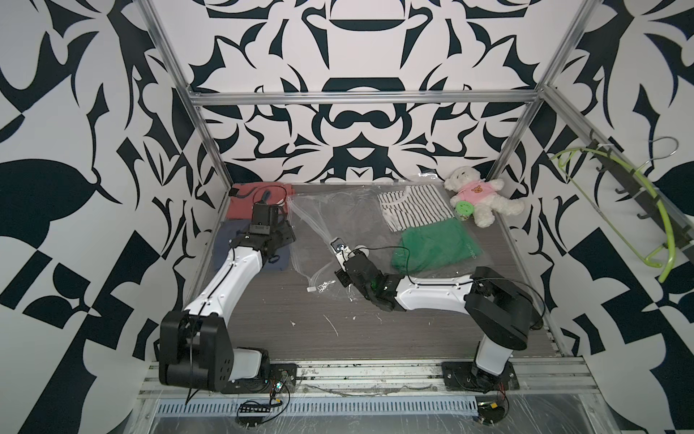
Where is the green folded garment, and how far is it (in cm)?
(447, 243), 100.7 cm
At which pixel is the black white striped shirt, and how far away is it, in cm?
(412, 206), 112.8 cm
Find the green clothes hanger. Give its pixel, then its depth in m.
(649, 259), 0.566 m
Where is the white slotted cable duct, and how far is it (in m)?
(428, 405), 0.719 m
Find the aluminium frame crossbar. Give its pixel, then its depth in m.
(526, 95), 0.937 m
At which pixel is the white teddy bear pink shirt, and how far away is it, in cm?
(469, 186), 111.7 cm
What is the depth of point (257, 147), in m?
1.118
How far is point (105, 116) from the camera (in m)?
0.623
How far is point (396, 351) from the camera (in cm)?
80.5
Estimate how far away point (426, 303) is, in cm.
57.1
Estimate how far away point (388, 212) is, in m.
1.107
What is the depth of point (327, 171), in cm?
121.5
